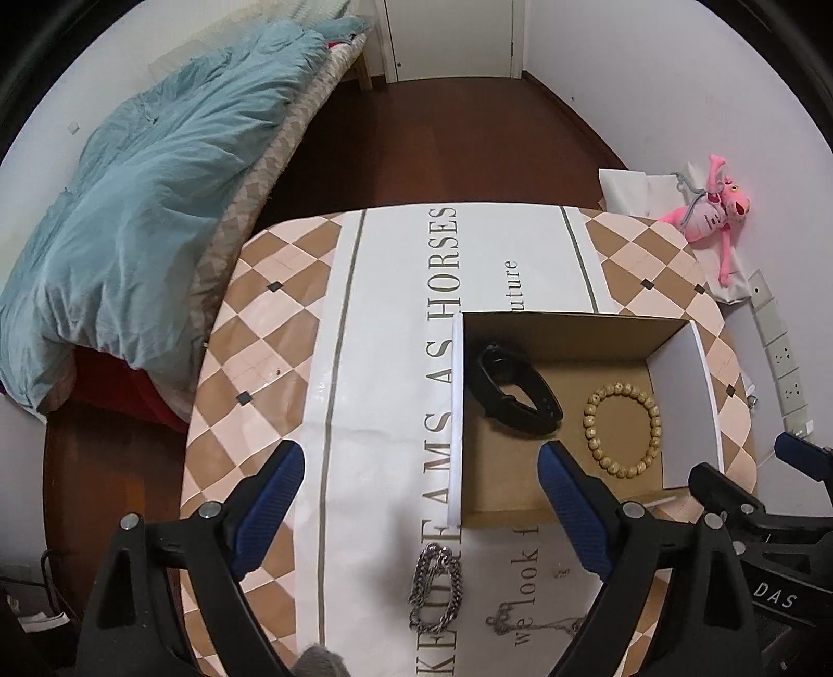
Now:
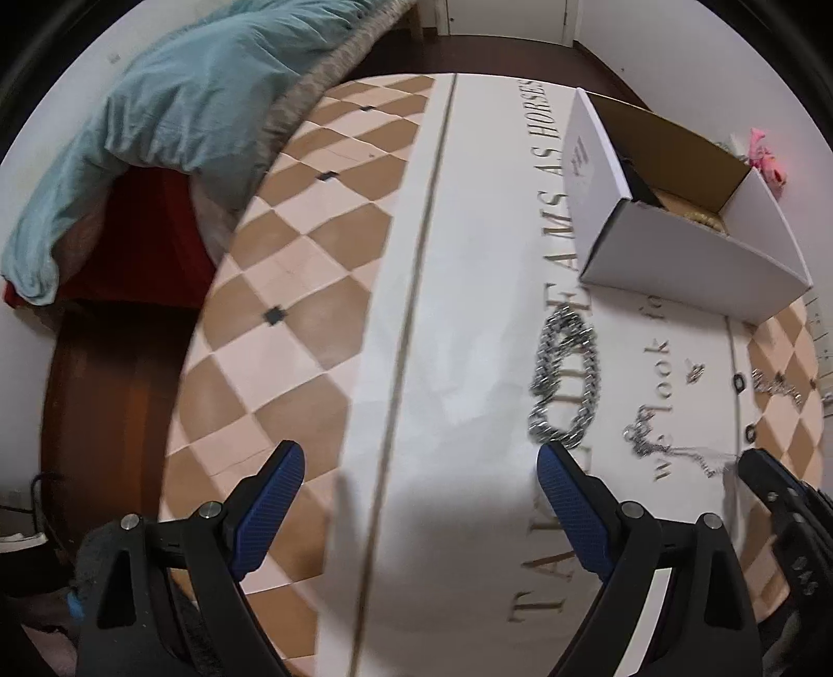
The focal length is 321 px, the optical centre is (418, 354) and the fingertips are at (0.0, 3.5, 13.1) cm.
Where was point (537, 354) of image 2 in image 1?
[414, 577]
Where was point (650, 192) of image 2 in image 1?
[539, 399]
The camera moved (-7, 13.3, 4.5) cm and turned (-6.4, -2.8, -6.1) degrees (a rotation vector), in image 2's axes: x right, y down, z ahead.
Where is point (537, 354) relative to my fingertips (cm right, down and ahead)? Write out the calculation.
In image 1: (414, 577)
Lens distortion: too large to triangulate
Estimated depth ~ 15.5 cm
Right of the camera ~ 6.0 cm
Down from the camera ~ 0.0 cm
From the fingertips = (right, down, depth) - fingertips = (6.0, 0.0, 15.5) - (0.0, 3.5, 13.1) = (6.0, -3.5, 2.4) cm
Between the fingers? no
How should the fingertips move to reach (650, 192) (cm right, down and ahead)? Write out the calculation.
In image 1: (539, 399)
Lens distortion: too large to triangulate
Estimated depth ~ 16.7 cm
Right of the camera ~ 17.1 cm
Down from the camera ~ -11.9 cm
From the fingertips = (right, down, depth) - fingertips = (17.1, -11.9, 16.7) - (0.0, 3.5, 13.1) = (17.1, -15.4, 3.6) cm
Between the fingers? no
